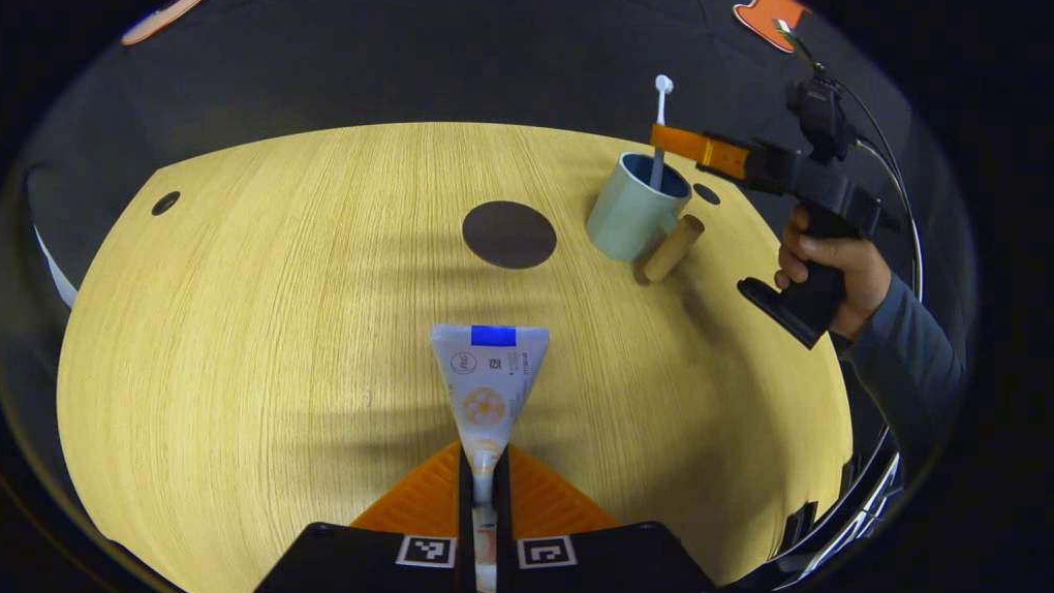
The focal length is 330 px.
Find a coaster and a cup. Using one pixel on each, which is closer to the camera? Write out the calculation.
Coaster: pixel (508, 235), depth ~ 37.2 cm
Cup: pixel (632, 217), depth ~ 31.5 cm
Comparison: 31.5 < 37.2
Closer to the camera: cup
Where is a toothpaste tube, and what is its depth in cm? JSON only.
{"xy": [487, 393], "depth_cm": 12.9}
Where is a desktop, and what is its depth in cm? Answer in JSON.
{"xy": [255, 320], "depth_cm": 27.8}
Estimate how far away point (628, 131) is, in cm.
54.2
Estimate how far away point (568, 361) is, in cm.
29.7
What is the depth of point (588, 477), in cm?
23.7
